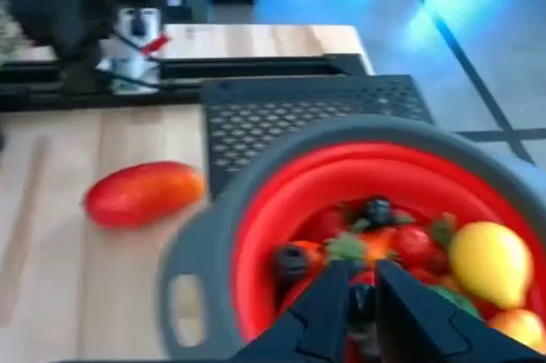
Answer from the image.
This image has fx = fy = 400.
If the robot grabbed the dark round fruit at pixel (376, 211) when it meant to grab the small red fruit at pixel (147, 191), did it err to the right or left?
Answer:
right
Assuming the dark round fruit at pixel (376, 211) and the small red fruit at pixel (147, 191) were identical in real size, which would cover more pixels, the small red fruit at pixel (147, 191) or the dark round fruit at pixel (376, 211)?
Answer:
the dark round fruit
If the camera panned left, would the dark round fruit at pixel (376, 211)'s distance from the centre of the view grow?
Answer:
yes
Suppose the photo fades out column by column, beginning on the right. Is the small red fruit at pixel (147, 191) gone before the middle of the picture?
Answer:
no
